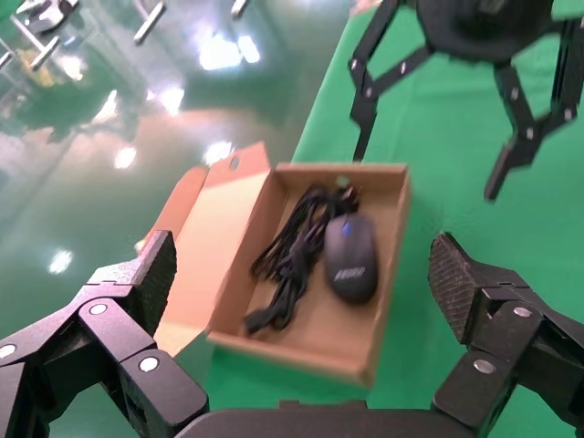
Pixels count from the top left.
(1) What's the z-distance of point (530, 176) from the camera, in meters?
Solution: Looks like 0.472 meters.
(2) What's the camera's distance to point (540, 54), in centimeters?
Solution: Estimated at 56.9 centimeters.
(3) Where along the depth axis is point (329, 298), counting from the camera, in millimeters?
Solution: Around 468 millimeters.
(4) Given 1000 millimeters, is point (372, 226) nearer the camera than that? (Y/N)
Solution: Y.
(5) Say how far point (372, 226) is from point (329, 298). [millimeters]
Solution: About 99 millimeters apart.
